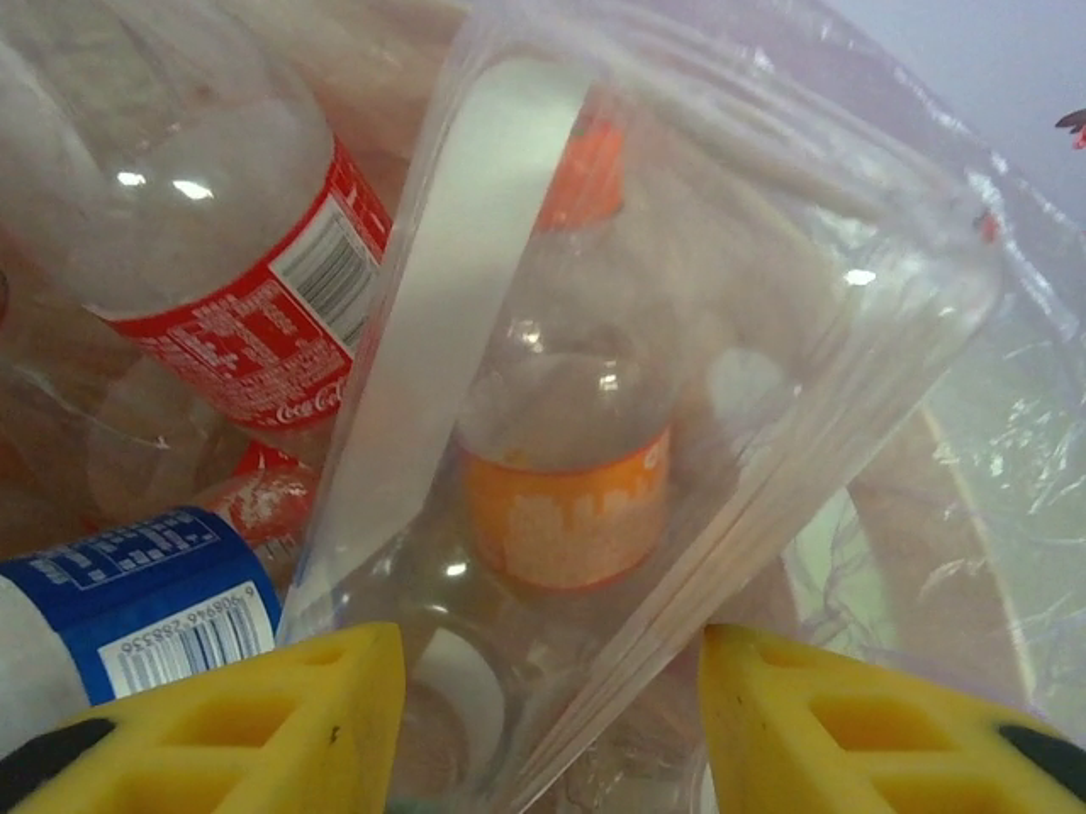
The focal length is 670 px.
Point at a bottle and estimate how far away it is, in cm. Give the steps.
Pixel: (182, 190)
Edges: (98, 314), (287, 70)
Span in the image = √((287 − 98)² + (314 − 70)²) = 309 px
True span ≈ 6.2 cm
Depth = focal length × true span / span in the image = 670 × 6.2 / 309 = 13.4 cm
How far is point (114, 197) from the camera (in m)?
0.122
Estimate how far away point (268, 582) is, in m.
0.151
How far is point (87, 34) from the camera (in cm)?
11.9
